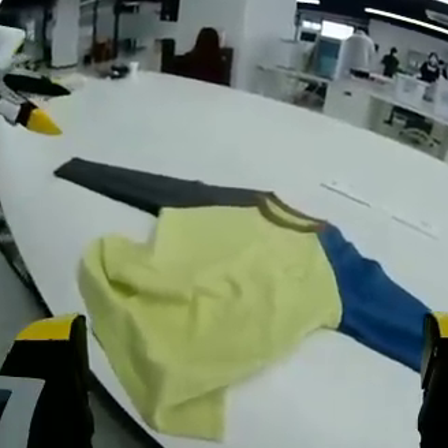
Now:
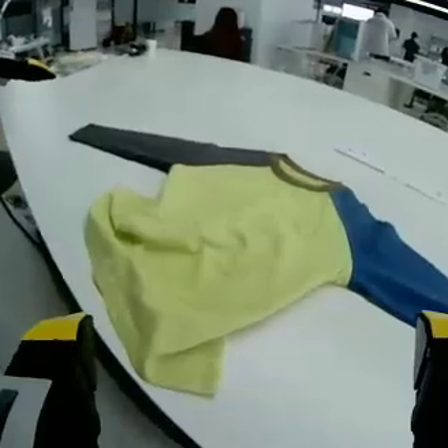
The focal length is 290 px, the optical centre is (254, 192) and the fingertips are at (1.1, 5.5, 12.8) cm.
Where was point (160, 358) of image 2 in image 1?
[167, 409]
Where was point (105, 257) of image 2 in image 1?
[103, 310]
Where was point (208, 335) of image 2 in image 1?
[210, 385]
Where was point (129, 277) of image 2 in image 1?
[128, 331]
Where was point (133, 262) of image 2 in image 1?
[131, 315]
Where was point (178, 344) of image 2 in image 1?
[182, 395]
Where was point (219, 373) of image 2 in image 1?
[224, 420]
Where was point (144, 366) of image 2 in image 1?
[153, 418]
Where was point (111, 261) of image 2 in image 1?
[109, 315]
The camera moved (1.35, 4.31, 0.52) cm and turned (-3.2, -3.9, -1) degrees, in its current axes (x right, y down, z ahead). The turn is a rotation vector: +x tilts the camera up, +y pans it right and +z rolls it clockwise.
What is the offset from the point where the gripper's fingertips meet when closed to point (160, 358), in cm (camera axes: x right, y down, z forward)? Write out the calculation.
Match in image 1: (167, 409)
Lens distortion: too large to triangulate
Depth by eye: about 21.6 cm
Right of the camera: about -8.3 cm
Down from the camera: about 14.7 cm
Offset = (right, down, depth) - fingertips = (-8.3, 14.7, 21.6) - (1.1, 5.5, 12.8) = (-9.4, 9.2, 8.8) cm
Would the fingertips close on that exact spot? no
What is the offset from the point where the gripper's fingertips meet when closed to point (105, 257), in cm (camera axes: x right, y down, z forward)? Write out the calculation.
Match in image 1: (103, 310)
Lens distortion: too large to triangulate
Depth by eye: about 30.4 cm
Right of the camera: about -17.5 cm
Down from the camera: about 7.6 cm
Offset = (right, down, depth) - fingertips = (-17.5, 7.6, 30.4) - (1.1, 5.5, 12.8) = (-18.6, 2.1, 17.6) cm
Would the fingertips close on that exact spot? no
